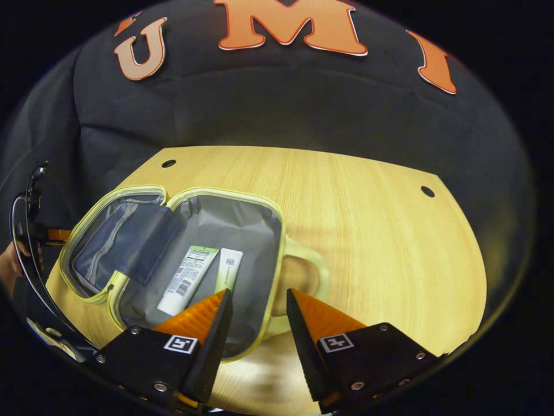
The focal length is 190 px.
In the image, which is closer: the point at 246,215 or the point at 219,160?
the point at 246,215

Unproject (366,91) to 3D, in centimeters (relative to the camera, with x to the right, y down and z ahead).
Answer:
(23.3, -32.6, 32.9)

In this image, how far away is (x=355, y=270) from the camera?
276mm

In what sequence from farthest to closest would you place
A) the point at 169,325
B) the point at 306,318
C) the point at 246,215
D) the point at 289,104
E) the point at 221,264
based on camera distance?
1. the point at 289,104
2. the point at 246,215
3. the point at 221,264
4. the point at 306,318
5. the point at 169,325

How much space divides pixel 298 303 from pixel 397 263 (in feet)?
0.891

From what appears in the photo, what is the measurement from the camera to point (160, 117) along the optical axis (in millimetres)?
457

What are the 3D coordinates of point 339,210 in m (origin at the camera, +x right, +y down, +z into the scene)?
(0.130, 0.005, 0.374)

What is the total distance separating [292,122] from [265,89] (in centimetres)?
12.9

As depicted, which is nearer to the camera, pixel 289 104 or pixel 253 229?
pixel 253 229

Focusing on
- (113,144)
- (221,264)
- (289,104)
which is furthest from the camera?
(113,144)

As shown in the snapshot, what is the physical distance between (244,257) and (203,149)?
1.509 feet

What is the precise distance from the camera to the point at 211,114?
456 millimetres

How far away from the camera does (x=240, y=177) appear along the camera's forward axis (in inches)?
17.84

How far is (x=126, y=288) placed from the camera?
0.169 meters

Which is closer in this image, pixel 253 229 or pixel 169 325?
pixel 169 325

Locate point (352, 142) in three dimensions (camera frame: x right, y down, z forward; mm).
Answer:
(223, -214, 478)

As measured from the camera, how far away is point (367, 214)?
0.366 metres

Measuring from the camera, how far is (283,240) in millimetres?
235

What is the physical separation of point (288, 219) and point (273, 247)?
0.080 m

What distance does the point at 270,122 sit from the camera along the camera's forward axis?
469mm

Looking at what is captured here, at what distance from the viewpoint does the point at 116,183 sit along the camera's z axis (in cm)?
45.6

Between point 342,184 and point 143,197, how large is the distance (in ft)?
1.498

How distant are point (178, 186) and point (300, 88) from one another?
0.424 m
